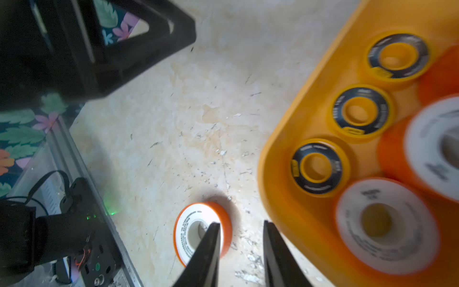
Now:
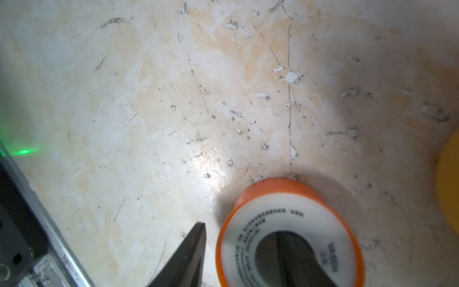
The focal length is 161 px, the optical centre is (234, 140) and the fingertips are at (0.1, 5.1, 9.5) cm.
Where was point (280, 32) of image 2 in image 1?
[216, 136]
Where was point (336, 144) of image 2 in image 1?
[244, 178]
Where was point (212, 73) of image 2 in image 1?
[192, 157]
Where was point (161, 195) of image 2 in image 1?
[174, 220]
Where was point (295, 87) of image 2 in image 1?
[224, 156]
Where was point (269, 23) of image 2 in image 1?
[212, 133]
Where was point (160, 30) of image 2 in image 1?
[172, 144]
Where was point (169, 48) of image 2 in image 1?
[176, 150]
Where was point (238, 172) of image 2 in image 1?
[206, 200]
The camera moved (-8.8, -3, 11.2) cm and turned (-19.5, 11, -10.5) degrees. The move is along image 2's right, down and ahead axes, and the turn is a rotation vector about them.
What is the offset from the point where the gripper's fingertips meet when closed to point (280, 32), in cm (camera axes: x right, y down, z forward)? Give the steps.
In image 1: (216, 136)
Lens distortion: small
Without the rotation = (216, 136) rotated by (19.5, -11, 10.5) degrees = (187, 70)
Disparity in x = 187 - 280 = -93 px
Pixels from centre = 187 - 234 = -47 px
Depth = (focal length * move right - pixels from centre * move ahead) / disparity = (161 * (-8.8) - (-47) * 11.2) / (-93) = (-1416.8 - (-526.4)) / (-93) = -890.4 / (-93) = 9.6 cm
Right of the camera ≈ 2.7 cm
Down from the camera ≈ -6.0 cm
Offset = (right, down, depth) - fingertips = (2.7, -6.0, 9.6) - (0.1, 5.1, 9.5) = (2.6, -11.1, 0.1) cm
Would closing now pinch that exact spot? no
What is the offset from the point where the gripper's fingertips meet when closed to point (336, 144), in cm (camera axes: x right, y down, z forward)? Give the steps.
In image 1: (244, 178)
Lens distortion: small
Without the rotation = (244, 178) rotated by (19.5, -11, 10.5) degrees = (211, 121)
Disparity in x = 211 - 336 = -125 px
Pixels from centre = 211 - 234 = -23 px
Depth = (focal length * move right - pixels from centre * move ahead) / disparity = (161 * (-8.8) - (-23) * 11.2) / (-125) = (-1416.8 - (-257.6)) / (-125) = -1159.2 / (-125) = 9.3 cm
Right of the camera = (x - centre x) * depth / focal length = (336 - 234) * 9.3 / 161 = 5.9 cm
Down from the camera = (y - centre y) * depth / focal length = (144 - 140) * 9.3 / 161 = 0.2 cm
Offset = (right, down, depth) - fingertips = (5.9, 0.2, 9.3) - (0.1, 5.1, 9.5) = (5.8, -4.9, -0.2) cm
Would closing now pinch that exact spot? no
